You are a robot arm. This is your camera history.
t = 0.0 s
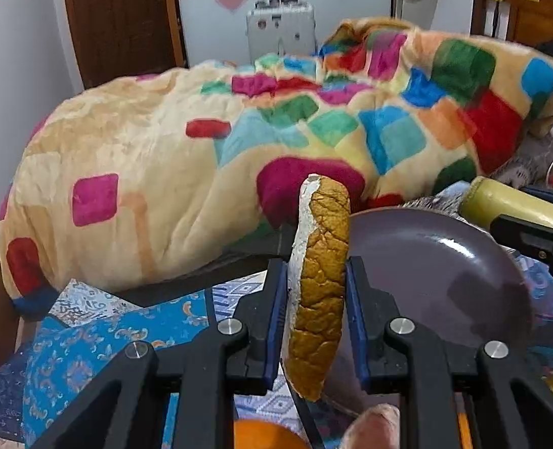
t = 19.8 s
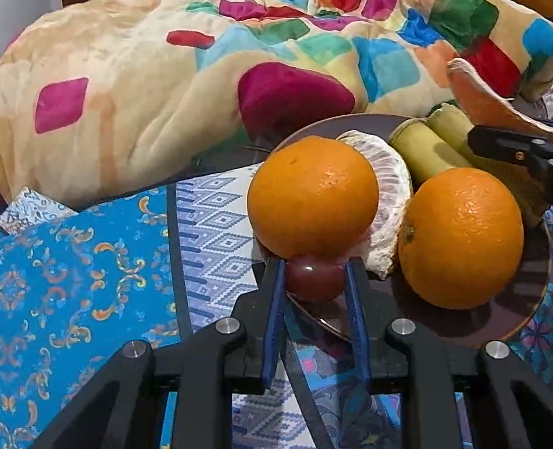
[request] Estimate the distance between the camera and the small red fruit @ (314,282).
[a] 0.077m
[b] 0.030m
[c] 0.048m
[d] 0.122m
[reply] d
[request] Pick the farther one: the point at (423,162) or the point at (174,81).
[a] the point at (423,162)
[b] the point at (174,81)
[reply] b
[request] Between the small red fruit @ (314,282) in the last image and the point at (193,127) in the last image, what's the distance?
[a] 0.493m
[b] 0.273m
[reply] b
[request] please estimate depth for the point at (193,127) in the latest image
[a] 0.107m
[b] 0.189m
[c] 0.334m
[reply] c
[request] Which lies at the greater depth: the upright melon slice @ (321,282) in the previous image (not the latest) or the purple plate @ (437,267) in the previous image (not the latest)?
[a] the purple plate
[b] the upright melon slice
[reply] a
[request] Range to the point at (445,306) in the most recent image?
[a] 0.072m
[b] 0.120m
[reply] b
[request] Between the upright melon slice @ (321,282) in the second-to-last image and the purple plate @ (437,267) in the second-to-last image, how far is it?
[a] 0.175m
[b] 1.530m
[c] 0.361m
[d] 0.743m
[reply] a
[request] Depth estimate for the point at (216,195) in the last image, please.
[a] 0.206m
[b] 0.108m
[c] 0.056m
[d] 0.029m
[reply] a
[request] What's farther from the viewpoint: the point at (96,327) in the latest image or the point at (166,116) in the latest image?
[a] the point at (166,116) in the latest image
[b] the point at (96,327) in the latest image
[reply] a
